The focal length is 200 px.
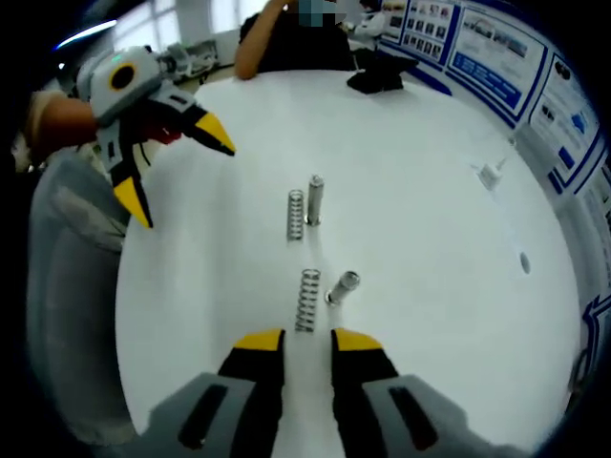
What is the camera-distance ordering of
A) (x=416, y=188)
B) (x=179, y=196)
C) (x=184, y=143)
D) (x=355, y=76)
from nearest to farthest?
(x=179, y=196) < (x=416, y=188) < (x=184, y=143) < (x=355, y=76)

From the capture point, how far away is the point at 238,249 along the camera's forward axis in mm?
179

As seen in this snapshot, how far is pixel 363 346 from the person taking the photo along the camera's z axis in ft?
0.25

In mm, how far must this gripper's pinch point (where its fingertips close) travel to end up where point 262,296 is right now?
56

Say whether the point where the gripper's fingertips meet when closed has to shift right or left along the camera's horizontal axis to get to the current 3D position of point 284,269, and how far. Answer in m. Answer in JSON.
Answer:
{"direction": "left", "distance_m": 0.026}

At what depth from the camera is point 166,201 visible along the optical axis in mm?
202

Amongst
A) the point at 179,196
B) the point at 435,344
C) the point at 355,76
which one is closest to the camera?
the point at 435,344

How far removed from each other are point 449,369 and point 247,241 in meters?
0.24

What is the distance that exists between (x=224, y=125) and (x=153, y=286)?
27.1cm

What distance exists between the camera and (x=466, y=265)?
18.0 centimetres

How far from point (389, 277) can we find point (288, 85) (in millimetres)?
463

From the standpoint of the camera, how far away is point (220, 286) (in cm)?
16.1

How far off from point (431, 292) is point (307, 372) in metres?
0.14

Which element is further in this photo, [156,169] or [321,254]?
[156,169]

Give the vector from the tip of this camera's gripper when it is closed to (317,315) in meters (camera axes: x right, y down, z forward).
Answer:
(0.003, 0.003, 0.029)

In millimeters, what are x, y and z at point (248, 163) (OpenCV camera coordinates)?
(-76, -91, 234)

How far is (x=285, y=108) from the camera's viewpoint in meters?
0.31

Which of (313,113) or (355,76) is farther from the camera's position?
(355,76)

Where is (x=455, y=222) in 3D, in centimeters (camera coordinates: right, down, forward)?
(18.9, -1.7, 20.8)

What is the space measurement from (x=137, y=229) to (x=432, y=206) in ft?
1.21

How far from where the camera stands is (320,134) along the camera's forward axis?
27.1 centimetres

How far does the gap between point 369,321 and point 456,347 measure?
106mm

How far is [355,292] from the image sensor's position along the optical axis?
0.17 m

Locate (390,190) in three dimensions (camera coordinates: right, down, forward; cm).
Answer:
(9.9, -5.5, 22.4)

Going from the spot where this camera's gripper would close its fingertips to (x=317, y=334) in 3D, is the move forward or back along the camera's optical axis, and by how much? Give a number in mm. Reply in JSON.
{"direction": "forward", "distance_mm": 22}

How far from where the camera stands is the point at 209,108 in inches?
12.65

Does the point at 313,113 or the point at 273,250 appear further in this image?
the point at 313,113
